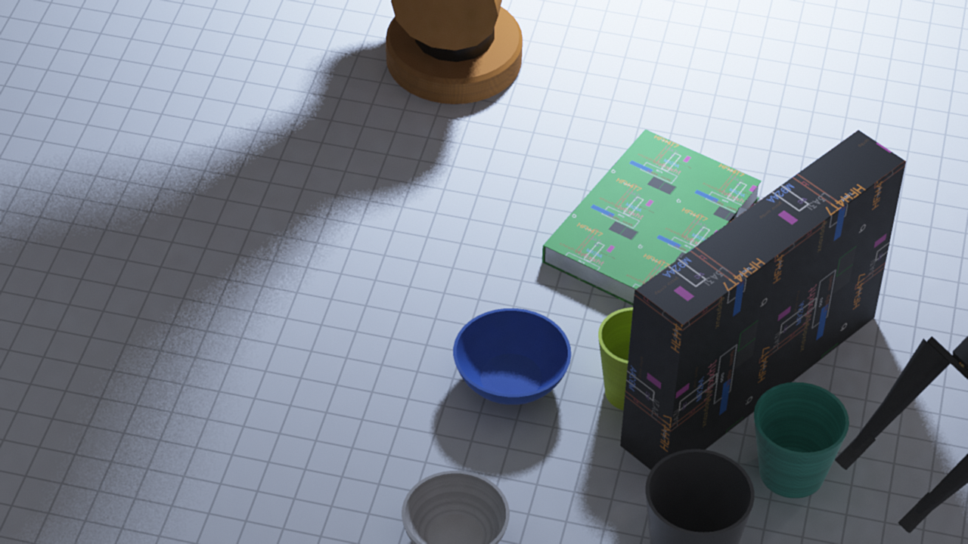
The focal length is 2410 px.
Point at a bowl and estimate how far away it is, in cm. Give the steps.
Pixel: (512, 355)
Edge pixels: (454, 356), (570, 356)
Apparent size = 570 - 454 = 116 px
Actual size: about 10.6 cm
Depth = focal length * actual size / apparent size = 2410 * 10.6 / 116 = 220.2 cm
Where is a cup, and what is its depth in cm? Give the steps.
Pixel: (798, 437)
Edge pixels: (768, 487), (817, 386)
Apparent size = sqrt((817 - 768)^2 + (487 - 386)^2) = 112 px
Actual size: about 9.9 cm
Depth = focal length * actual size / apparent size = 2410 * 9.9 / 112 = 213.0 cm
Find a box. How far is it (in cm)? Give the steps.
Pixel: (759, 301)
Edge pixels: (624, 405), (900, 190)
Apparent size = sqrt((900 - 624)^2 + (405 - 190)^2) = 350 px
Actual size: about 31.3 cm
Depth = focal length * actual size / apparent size = 2410 * 31.3 / 350 = 215.5 cm
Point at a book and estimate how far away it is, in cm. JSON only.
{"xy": [646, 215], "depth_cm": 231.9}
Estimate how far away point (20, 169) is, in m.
2.383
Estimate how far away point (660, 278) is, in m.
2.013
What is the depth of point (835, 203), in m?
2.077
